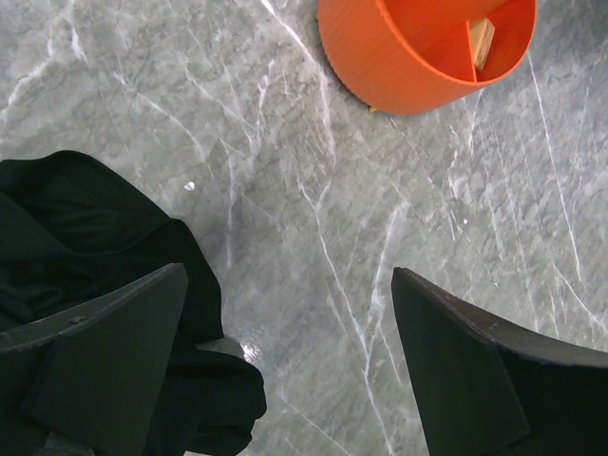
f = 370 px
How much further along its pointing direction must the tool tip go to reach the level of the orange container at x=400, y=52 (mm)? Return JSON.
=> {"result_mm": 154}
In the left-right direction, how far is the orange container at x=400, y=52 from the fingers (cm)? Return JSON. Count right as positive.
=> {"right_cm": 6.6}
